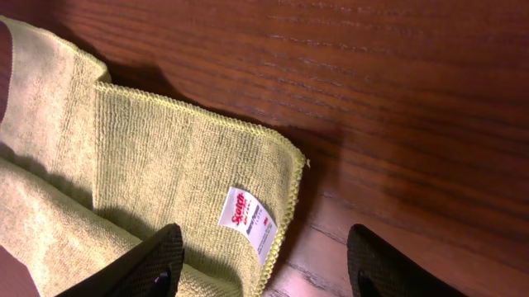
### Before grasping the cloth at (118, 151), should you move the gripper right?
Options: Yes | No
No

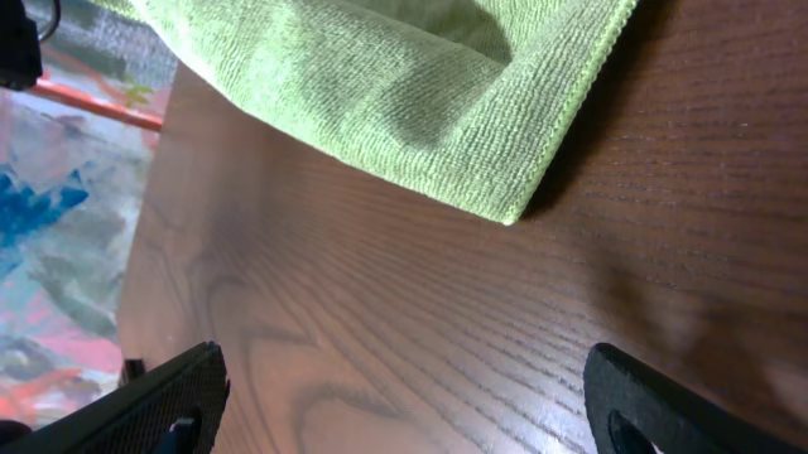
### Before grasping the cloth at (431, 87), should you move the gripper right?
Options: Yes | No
Yes

